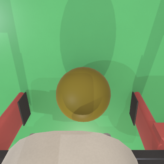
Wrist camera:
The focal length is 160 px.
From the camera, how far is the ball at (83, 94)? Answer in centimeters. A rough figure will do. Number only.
10
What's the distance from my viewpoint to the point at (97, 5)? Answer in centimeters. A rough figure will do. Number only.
11
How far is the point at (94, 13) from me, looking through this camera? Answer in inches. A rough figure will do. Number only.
4
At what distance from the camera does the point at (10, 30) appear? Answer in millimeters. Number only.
119
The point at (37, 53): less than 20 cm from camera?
Yes.
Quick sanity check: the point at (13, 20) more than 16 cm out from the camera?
No.
